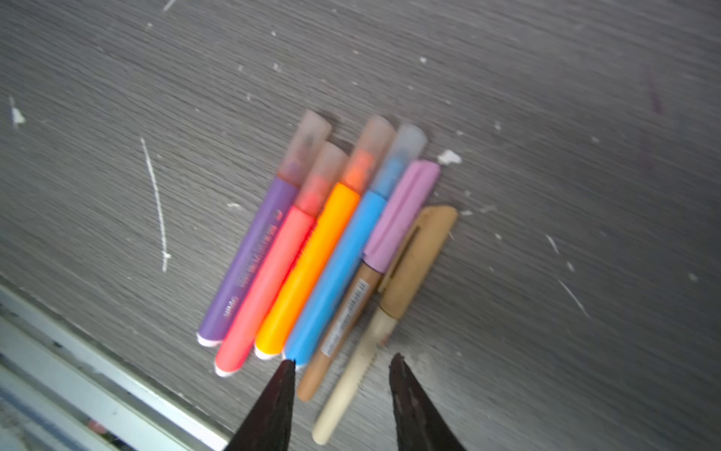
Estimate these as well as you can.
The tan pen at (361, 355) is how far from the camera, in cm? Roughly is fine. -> Close to 13 cm.
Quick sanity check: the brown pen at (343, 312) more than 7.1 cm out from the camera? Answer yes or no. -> Yes.
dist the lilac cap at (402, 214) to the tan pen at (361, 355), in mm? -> approx 71 mm
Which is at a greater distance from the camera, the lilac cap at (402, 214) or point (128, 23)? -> I'd go with point (128, 23).
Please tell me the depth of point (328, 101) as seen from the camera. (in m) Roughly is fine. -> I'd say 0.14 m.
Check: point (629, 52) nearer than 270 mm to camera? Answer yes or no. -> Yes.
